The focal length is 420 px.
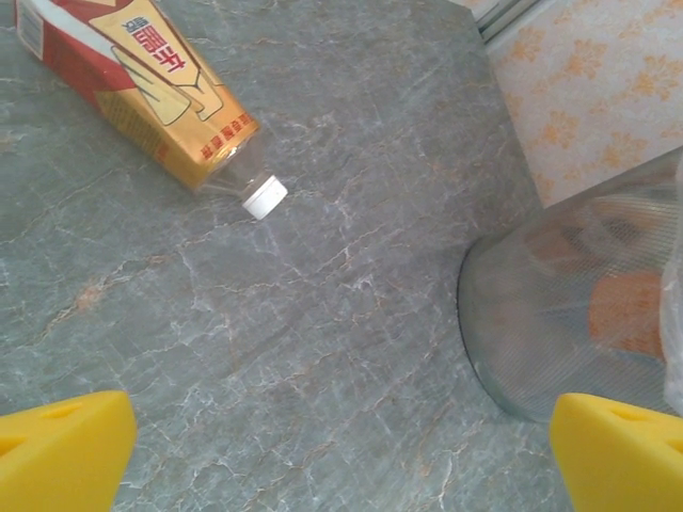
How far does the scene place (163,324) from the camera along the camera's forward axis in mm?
264

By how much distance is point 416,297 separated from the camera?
1.298 ft

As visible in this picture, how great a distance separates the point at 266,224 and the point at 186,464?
0.563ft

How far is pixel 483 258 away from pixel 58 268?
1.212 ft

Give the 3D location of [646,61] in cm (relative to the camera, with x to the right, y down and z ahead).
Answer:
(38.9, -24.6, 52.2)

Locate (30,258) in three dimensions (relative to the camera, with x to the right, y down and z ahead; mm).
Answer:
(-172, 1, 234)

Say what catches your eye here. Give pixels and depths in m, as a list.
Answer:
- orange-labelled bottle [140, 75]: 0.238 m
- bin [534, 321]: 0.371 m

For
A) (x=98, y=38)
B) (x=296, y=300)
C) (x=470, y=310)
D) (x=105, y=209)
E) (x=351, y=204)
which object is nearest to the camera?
(x=98, y=38)

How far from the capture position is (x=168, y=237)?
0.921ft

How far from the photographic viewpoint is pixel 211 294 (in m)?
0.287

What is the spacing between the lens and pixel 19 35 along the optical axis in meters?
0.248

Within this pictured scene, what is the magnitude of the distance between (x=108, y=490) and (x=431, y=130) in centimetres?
47.1

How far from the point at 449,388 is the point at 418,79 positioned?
35.2cm

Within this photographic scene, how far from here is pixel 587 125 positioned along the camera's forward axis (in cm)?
58.4

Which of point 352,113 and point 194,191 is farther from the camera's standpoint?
point 352,113

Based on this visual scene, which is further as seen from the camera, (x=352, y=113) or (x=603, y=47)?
(x=603, y=47)

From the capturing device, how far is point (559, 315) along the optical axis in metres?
0.353

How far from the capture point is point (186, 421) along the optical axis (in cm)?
25.6
